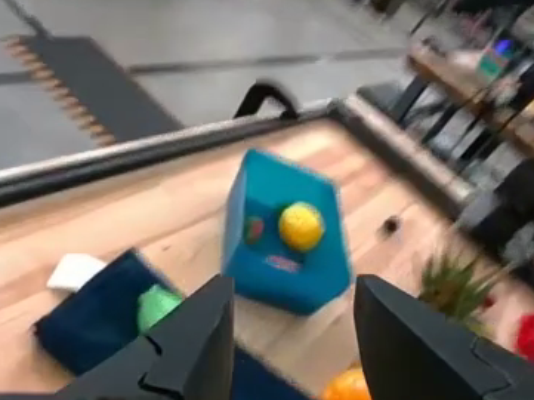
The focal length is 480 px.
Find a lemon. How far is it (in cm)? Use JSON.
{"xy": [301, 220], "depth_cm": 56.7}
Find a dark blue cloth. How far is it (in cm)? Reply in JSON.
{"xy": [86, 329], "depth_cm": 37.9}
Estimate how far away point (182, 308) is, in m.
0.09
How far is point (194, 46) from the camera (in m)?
3.03
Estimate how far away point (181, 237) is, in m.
0.52
